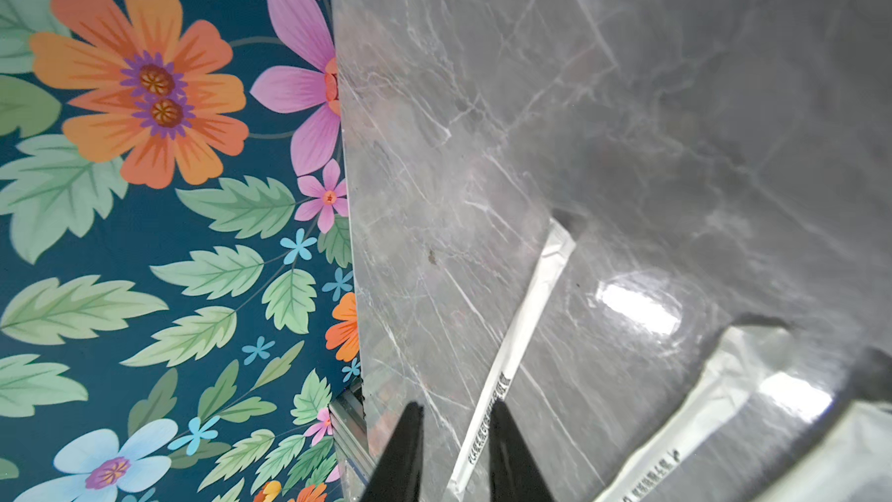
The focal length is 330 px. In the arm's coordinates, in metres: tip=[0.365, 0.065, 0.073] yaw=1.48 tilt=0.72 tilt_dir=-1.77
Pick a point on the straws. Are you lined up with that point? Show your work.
Straws: pixel (521, 328)
Spot straight below the gripper: (554, 317)
Offset right in the image ≈ -0.015 m
Offset up in the image ≈ -0.013 m
Image right, in the arm's axes = (cos(yaw), sin(yaw)) = (cos(1.48), sin(1.48)) = (0.091, 0.996)
Image up, in the arm's axes = (-sin(yaw), cos(yaw)) = (-0.996, 0.091)
Move = offset right × image right + offset up × image up = -0.015 × (0.091, 0.996) + (-0.013) × (-0.996, 0.091) = (0.012, -0.016) m
New position = tip + move = (0.365, 0.065) + (0.012, -0.016) = (0.377, 0.049) m
Length of the move = √(0.012² + (-0.016)²) = 0.02000 m
Lined up (within 0.02 m)? 0.02000 ≥ 0.02, so no
